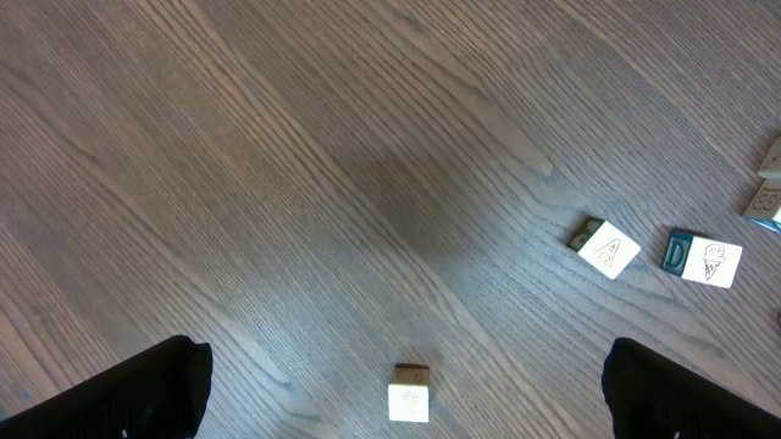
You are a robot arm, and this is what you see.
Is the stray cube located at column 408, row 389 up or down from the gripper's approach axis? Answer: Down
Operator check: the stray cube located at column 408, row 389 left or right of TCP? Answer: Right
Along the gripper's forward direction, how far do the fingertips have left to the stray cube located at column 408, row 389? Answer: About 143 millimeters
